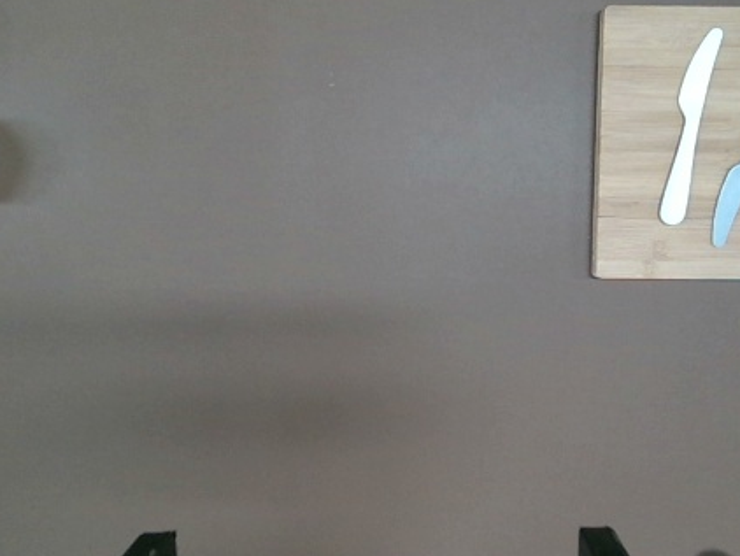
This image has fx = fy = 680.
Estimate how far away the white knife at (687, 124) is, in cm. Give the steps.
True size ≈ 16.6 cm
Edge pixels: (667, 223), (707, 34)
Size in the image = √((707 − 667)² + (223 − 34)²) = 193 px
Distance from the camera = focal length × true size / size in the image = 680 × 16.6 / 193 = 58.5 cm
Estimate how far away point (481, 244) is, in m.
0.624
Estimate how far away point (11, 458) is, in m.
0.648
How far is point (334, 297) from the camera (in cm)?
62.9
